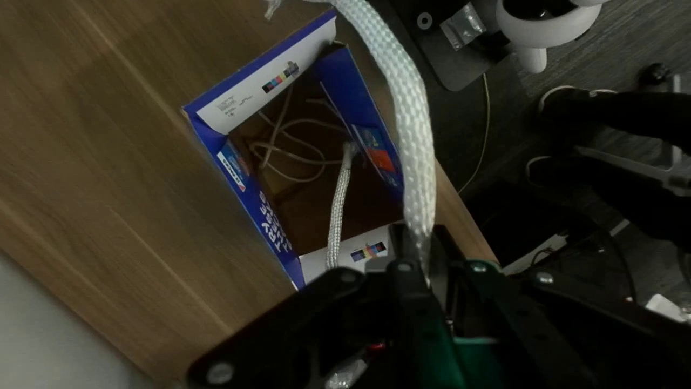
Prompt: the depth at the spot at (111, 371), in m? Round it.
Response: The spot at (111, 371) sits about 0.64 metres away.

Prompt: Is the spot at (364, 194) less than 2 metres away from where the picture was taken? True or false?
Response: true

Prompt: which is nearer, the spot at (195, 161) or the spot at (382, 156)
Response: Should be the spot at (382, 156).

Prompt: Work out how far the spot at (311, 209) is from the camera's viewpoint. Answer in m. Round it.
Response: Estimated at 0.63 metres.

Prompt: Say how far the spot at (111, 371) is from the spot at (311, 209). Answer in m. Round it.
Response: They're about 0.42 metres apart.

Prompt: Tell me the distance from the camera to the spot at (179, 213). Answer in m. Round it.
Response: It's 0.60 metres away.

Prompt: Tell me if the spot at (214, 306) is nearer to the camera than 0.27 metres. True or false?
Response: false

